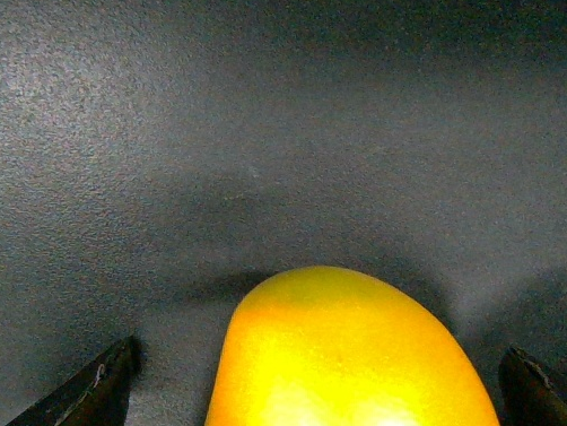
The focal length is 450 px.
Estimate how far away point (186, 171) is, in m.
0.094
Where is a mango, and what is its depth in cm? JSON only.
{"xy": [346, 425], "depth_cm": 6.5}
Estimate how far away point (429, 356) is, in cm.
7.1
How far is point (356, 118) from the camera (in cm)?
9.6
